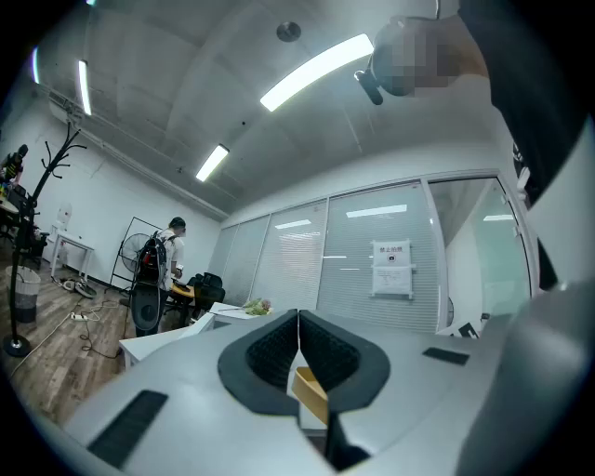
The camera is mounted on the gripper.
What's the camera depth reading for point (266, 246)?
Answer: approximately 2.29 meters
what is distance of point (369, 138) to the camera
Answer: approximately 1.86 meters
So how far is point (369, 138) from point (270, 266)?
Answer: approximately 2.61 meters
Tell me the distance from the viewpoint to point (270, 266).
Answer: approximately 2.07 meters
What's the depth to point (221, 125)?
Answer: approximately 2.21 meters
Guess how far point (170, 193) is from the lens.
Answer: approximately 3.00 meters
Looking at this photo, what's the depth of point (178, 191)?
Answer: approximately 2.87 meters
